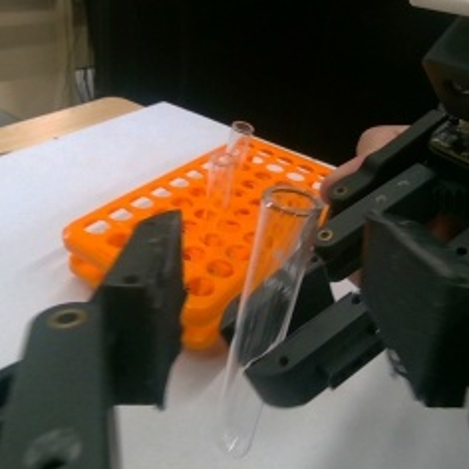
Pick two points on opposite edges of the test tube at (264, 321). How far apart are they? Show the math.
Physical size ≈ 1.5 cm
Opposite edges: (236, 316), (287, 326)
Size in pixels = √((287 - 236)² + (326 - 316)²) = 52 px
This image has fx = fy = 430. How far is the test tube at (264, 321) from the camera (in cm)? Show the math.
Distance = focal length × physical size / size in pixels = 430 × 1.5 / 52 = 12.4 cm
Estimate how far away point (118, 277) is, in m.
0.077
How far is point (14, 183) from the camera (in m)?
0.414
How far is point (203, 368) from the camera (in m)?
0.274
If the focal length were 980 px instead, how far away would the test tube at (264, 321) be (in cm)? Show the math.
Distance = focal length × physical size / size in pixels = 980 × 1.5 / 52 = 28.3 cm
